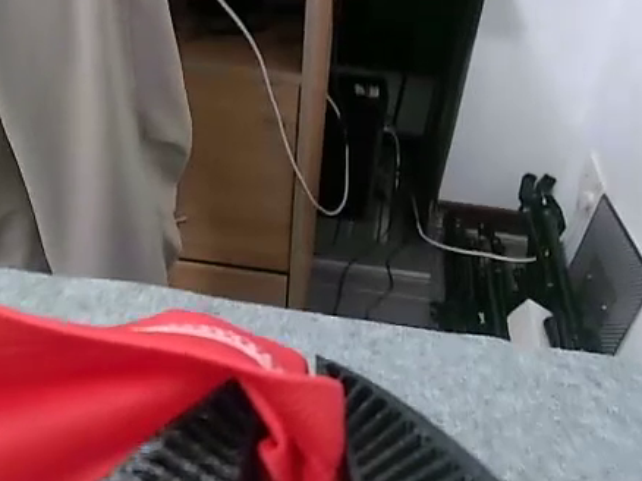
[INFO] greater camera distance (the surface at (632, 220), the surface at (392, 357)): The surface at (632, 220)
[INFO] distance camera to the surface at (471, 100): 143.5 cm
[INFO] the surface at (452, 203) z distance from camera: 159.9 cm
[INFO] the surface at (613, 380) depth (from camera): 37.1 cm
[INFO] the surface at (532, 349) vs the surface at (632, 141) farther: The surface at (632, 141)
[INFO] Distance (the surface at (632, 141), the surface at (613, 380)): 78.7 cm
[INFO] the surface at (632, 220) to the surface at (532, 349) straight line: 73.5 cm
